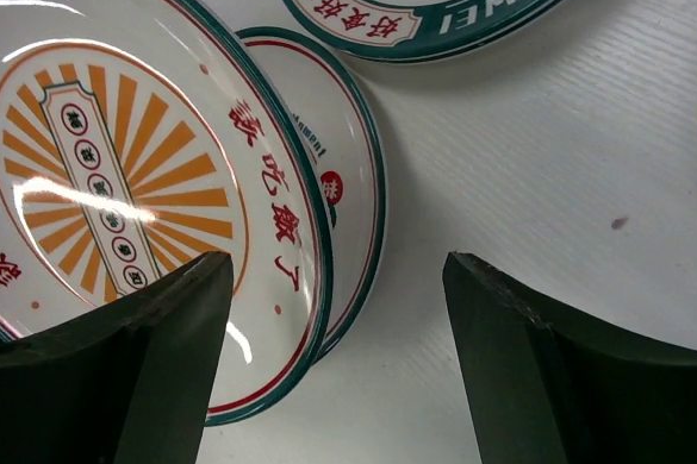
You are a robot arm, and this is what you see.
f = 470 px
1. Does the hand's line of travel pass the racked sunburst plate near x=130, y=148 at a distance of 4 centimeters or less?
No
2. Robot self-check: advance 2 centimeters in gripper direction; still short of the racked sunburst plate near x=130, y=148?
Yes
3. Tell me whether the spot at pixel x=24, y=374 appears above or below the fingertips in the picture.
Below
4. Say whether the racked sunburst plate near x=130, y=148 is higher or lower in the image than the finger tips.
Higher
